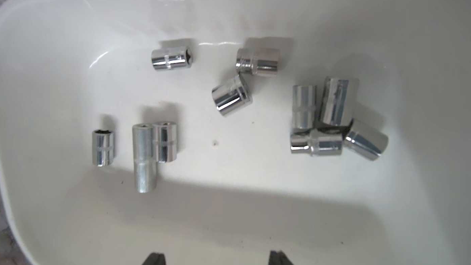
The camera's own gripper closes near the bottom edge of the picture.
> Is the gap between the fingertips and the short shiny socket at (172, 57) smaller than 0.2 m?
Yep.
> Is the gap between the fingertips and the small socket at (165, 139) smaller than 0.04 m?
Nope.
